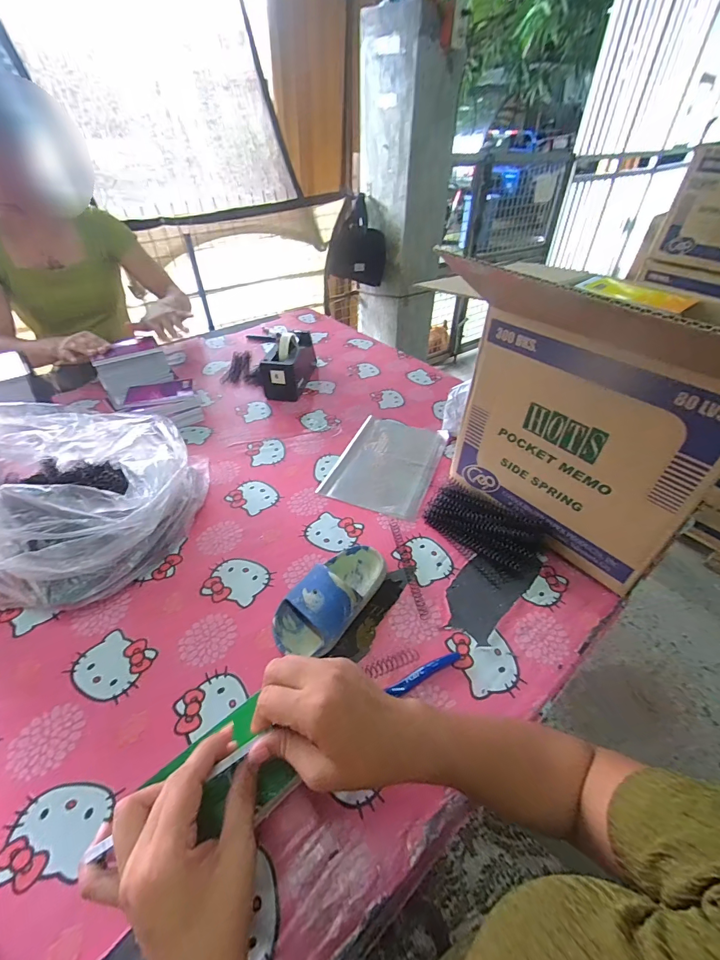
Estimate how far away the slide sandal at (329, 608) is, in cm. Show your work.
Edge pixels: (367, 546), (284, 655)
True size: about 17.3 cm
Apparent size = sqrt((367 - 284)^2 + (655 - 546)^2) = 137 px
Focal length: about 390 px
Distance from the camera = focal length * true size / apparent size = 390 * 17.3 / 137 = 49.2 cm
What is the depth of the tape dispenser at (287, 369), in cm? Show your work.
Edge pixels: (291, 333), (290, 402)
True size: about 16.3 cm
Apparent size = sqrt((291 - 290)^2 + (402 - 333)^2) = 69 px
Distance from the camera = focal length * true size / apparent size = 390 * 16.3 / 69 = 92.1 cm
